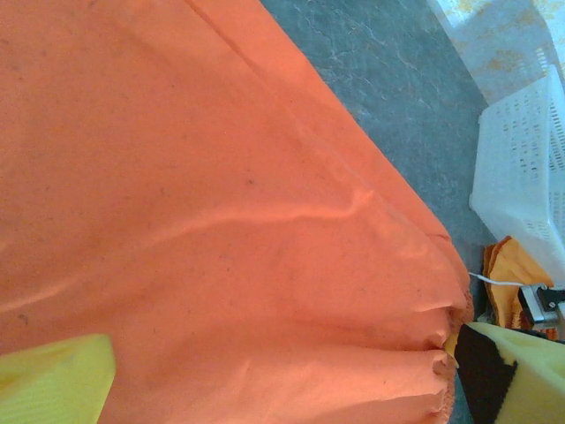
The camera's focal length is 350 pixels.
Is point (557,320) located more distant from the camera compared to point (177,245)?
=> Yes
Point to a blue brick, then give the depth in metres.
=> Blue brick not found
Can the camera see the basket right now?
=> Yes
